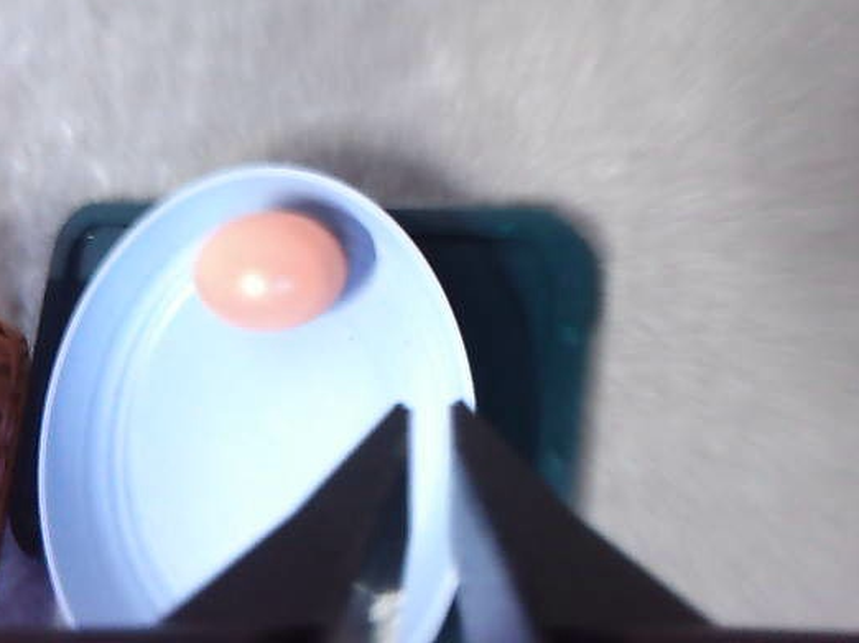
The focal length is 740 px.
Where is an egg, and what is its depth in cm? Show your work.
Position in the image: (272, 268)
Endpoints: (270, 211), (270, 329)
Apparent size = 329 - 211 = 118 px
Real size ≈ 4.0 cm
Depth = focal length × real size / apparent size = 740 × 4.0 / 118 = 25.1 cm
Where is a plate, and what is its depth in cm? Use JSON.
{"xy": [191, 430], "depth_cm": 30.3}
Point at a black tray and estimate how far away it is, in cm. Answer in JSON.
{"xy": [517, 272], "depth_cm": 24.8}
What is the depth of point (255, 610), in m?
0.07
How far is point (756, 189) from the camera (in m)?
0.22
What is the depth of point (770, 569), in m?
0.20
